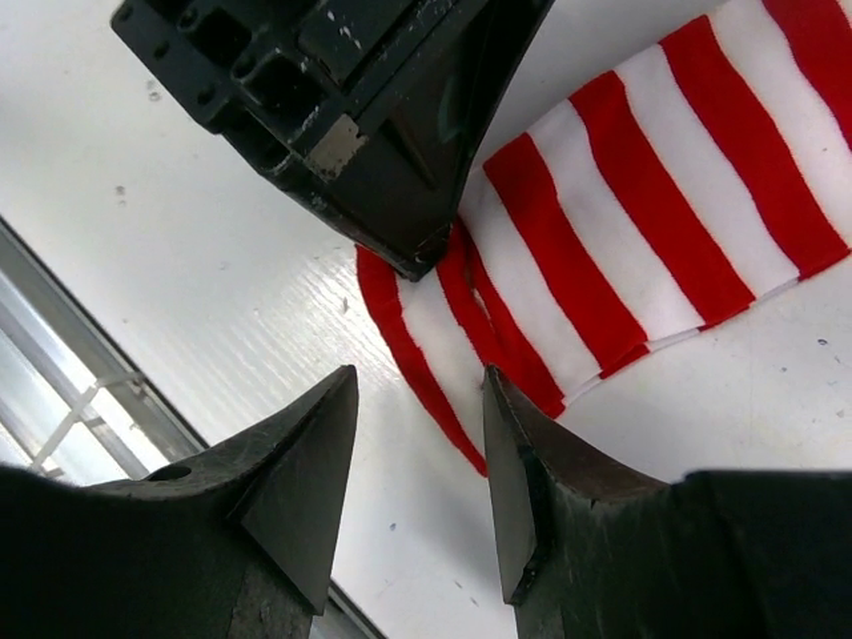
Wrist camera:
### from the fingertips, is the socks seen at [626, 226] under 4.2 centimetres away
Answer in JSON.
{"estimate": false}

